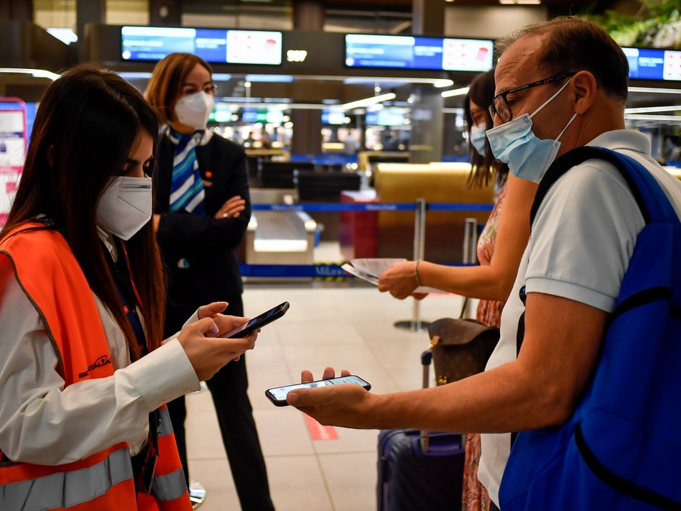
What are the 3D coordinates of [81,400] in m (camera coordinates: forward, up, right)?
(1.17, -0.24, -0.44)

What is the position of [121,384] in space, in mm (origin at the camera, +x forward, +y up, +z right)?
(1206, -224, -379)

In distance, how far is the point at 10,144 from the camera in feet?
26.5

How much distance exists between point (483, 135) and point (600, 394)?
1571 mm

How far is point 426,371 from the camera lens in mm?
2662

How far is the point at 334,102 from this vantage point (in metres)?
16.0

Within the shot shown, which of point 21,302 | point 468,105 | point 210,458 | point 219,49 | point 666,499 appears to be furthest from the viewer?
point 219,49

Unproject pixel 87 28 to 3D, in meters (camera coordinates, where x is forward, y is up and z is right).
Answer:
(7.51, 2.45, -2.73)

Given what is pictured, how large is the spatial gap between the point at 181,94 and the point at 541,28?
1.77 m

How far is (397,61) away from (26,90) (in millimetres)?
5730

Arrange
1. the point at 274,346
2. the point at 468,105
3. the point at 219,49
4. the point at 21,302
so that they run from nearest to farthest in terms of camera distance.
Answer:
the point at 21,302
the point at 468,105
the point at 274,346
the point at 219,49

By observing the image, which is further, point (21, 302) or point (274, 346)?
point (274, 346)

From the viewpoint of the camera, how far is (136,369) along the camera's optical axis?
1.23 meters

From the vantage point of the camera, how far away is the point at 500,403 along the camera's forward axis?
3.49ft

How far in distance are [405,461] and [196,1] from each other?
630 inches

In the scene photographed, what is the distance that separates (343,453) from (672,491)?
9.38 feet

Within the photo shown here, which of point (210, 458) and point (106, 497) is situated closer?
point (106, 497)

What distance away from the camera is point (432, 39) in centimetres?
806

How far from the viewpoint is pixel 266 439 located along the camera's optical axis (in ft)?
12.5

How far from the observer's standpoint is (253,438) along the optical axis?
262 cm

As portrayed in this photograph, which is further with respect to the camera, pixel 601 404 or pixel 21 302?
pixel 21 302

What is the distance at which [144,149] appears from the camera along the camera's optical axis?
144 centimetres

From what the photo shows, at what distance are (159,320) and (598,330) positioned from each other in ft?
3.33
